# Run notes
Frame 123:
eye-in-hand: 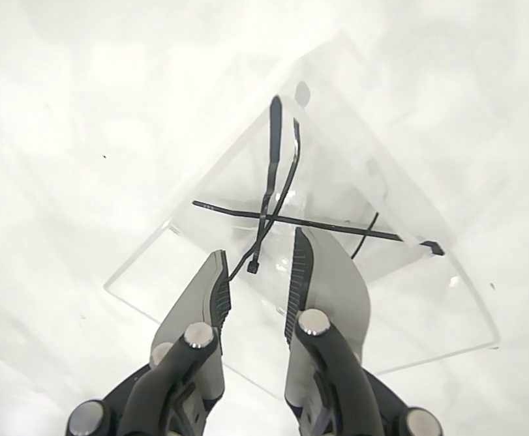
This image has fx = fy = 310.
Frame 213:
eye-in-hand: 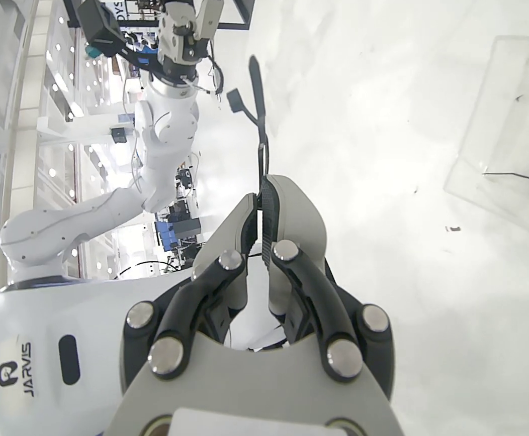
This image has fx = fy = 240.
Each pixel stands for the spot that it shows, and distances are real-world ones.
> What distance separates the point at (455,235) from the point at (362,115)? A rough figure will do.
6 inches
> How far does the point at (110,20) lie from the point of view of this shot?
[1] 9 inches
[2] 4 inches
1
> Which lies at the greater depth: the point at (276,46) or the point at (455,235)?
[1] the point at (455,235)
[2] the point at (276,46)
2
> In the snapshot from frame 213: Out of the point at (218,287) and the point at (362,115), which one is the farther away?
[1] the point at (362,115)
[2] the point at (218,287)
1
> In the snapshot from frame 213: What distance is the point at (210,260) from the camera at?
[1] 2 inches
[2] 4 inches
2
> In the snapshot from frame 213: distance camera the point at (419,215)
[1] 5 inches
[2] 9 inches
2
